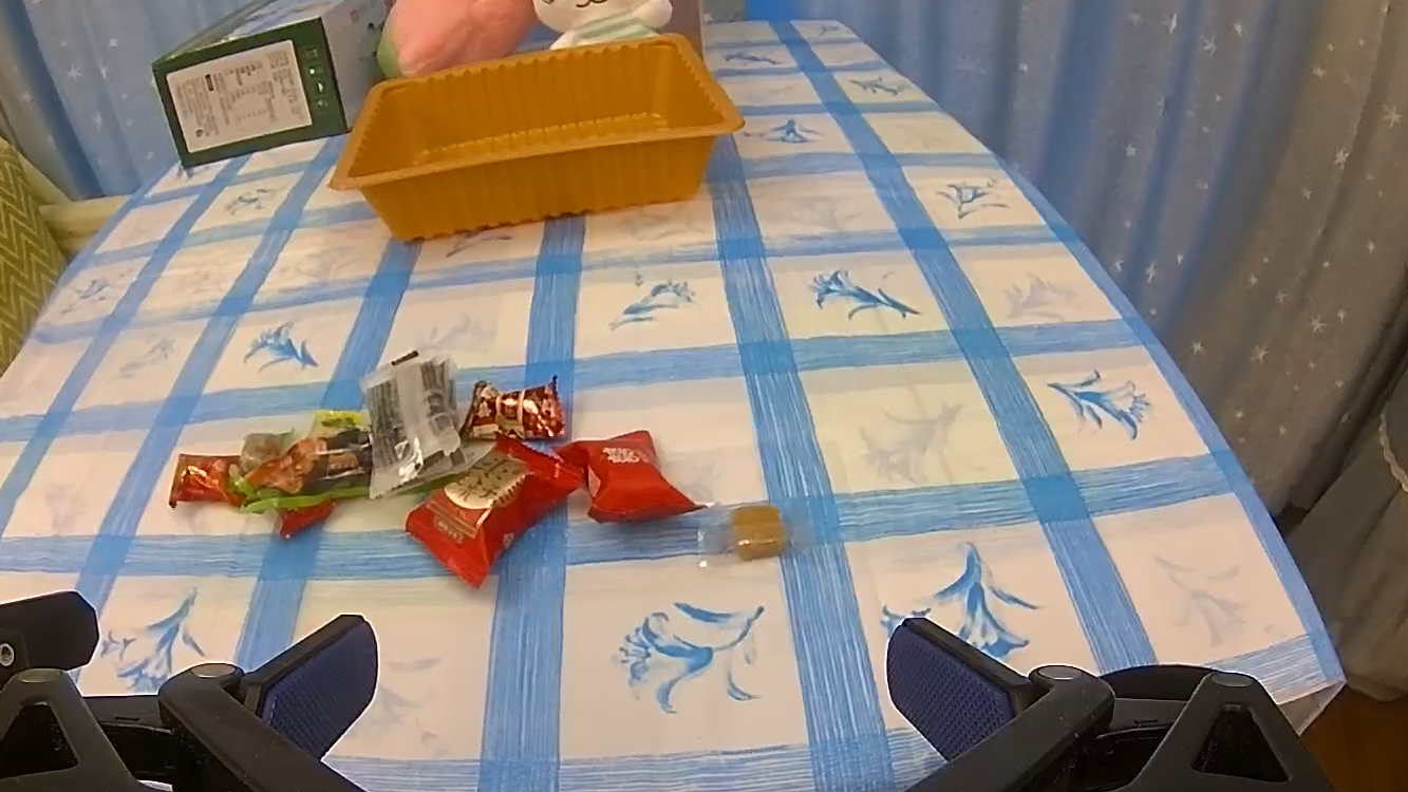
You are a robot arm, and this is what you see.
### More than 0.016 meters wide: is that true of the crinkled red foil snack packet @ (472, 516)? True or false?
true

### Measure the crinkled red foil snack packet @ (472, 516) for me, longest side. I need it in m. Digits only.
0.066

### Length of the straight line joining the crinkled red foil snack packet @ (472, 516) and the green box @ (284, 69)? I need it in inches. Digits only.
23.2

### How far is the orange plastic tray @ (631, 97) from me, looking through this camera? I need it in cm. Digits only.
63.4

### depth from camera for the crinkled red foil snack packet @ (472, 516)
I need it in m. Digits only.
0.318

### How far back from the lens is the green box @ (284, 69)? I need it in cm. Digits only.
66.2

